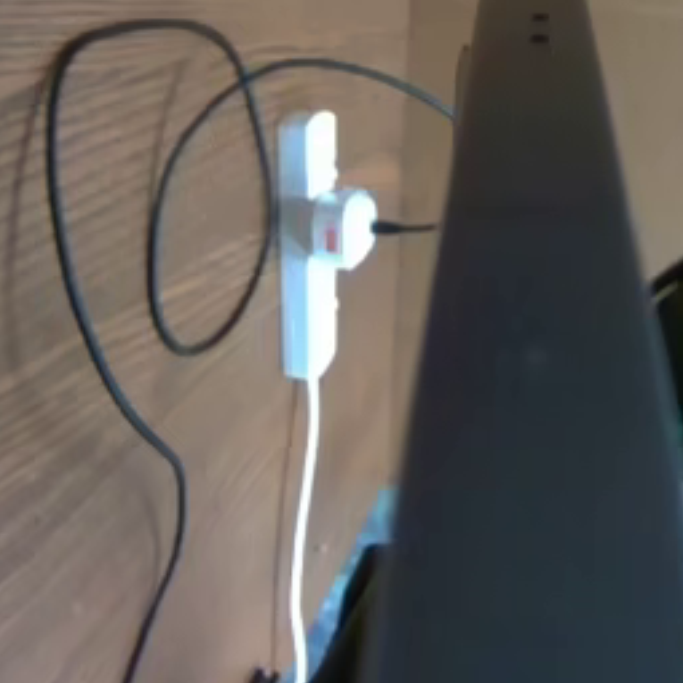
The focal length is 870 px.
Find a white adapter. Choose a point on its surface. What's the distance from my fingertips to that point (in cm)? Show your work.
Where the fingertips would meet: pixel (457, 553), depth ≈ 9.5 cm
White adapter: pixel (330, 212), depth ≈ 62.1 cm
Forward = object depth − fingertip depth = 62.1 − 9.5 = 52.6 cm
Right of the fingertips ≈ -9.6 cm
Down from the fingertips ≈ -5.7 cm
Straight-line distance = √(forward² + right² + down²) = √(52.6² + (-9.6)² + (-5.7)²) = 53.8 cm
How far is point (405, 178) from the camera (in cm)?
96.6
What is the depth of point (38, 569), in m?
0.392
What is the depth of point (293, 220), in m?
0.626
